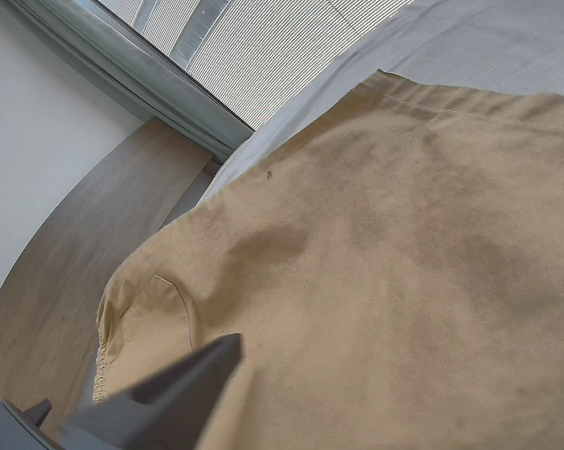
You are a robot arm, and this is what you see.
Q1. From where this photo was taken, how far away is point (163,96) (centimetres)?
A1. Around 100.9cm

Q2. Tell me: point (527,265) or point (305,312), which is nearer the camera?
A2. Point (527,265)

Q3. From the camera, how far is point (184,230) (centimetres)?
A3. Around 22.5cm

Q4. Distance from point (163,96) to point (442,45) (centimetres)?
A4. Around 119.7cm

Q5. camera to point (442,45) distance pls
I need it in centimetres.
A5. Around 16.0cm

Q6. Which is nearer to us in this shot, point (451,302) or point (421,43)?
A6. Point (451,302)

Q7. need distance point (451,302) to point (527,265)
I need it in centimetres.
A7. Around 2.4cm

